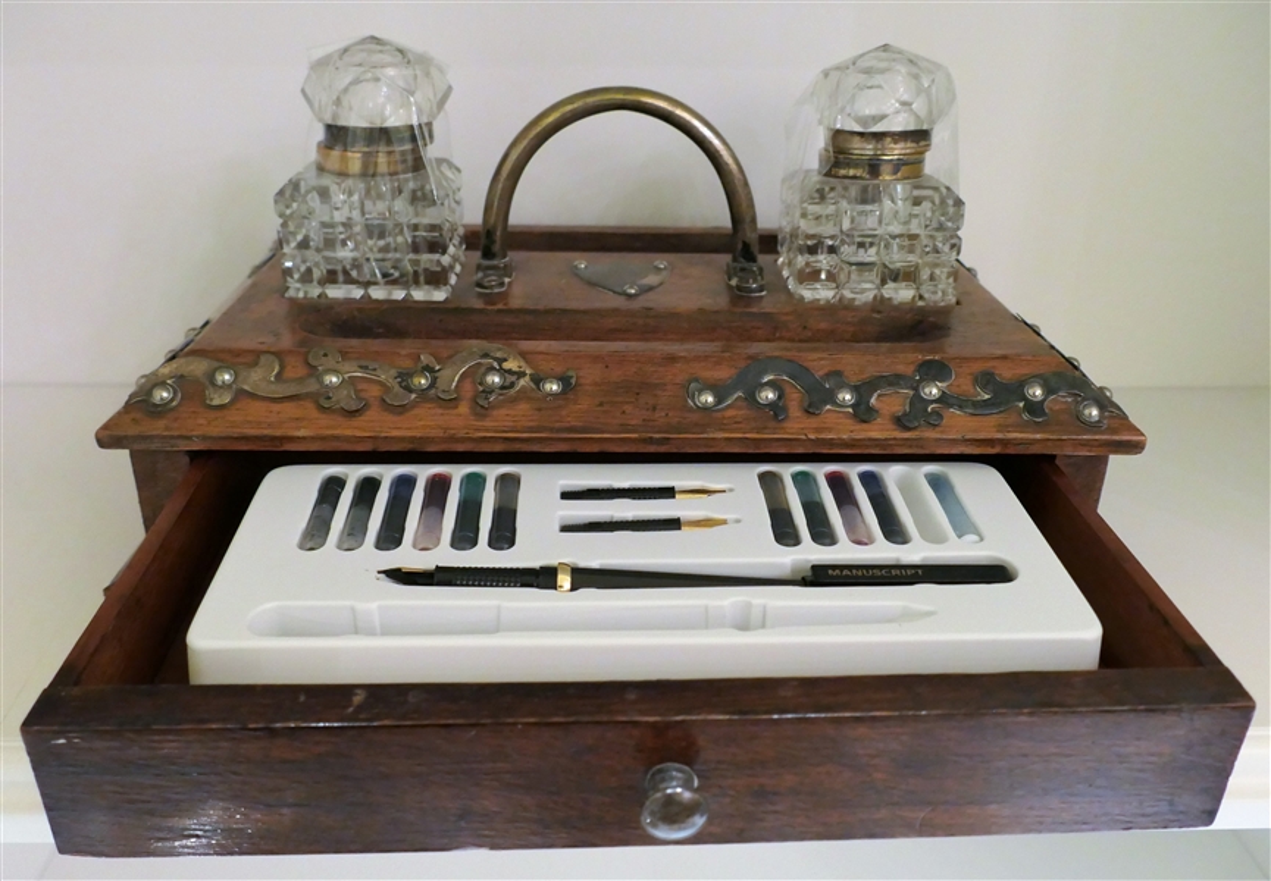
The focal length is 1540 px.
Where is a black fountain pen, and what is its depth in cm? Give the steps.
Location: (688, 580)
Opposite edges: (384, 576), (1014, 576)
Size in the image = 1014 - 384 = 630 px
Real size ≈ 16.6 cm
Distance = focal length × real size / size in the image = 1540 × 16.6 / 630 = 40.6 cm
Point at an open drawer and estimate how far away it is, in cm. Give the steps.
Location: (613, 736)
Opposite edges: (31, 736), (1248, 718)
Size in the image = √((1248 - 31)² + (736 - 718)²) = 1217 px
Real size ≈ 28.5 cm
Distance = focal length × real size / size in the image = 1540 × 28.5 / 1217 = 36.1 cm
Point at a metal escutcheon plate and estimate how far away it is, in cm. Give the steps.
Location: (623, 275)
Opposite edges: (573, 273), (667, 276)
Size in the image = √((667 - 573)² + (276 - 273)²) = 94 px
Real size ≈ 3.2 cm
Distance = focal length × real size / size in the image = 1540 × 3.2 / 94 = 52.4 cm
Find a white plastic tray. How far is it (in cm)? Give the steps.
Location: (650, 624)
Opposite edges: (209, 595), (1076, 588)
Size in the image = √((1076 - 209)² + (595 - 588)²) = 867 px
Real size ≈ 22.0 cm
Distance = focal length × real size / size in the image = 1540 × 22.0 / 867 = 39.1 cm
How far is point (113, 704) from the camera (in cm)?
35.2
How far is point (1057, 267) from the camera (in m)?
0.642
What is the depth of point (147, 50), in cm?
57.5
